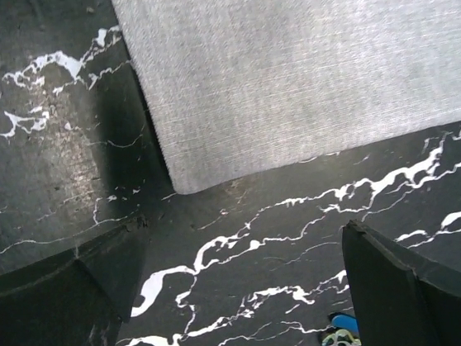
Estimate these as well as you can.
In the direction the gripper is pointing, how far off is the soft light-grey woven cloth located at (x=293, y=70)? around 99 millimeters
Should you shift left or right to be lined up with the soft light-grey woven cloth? right
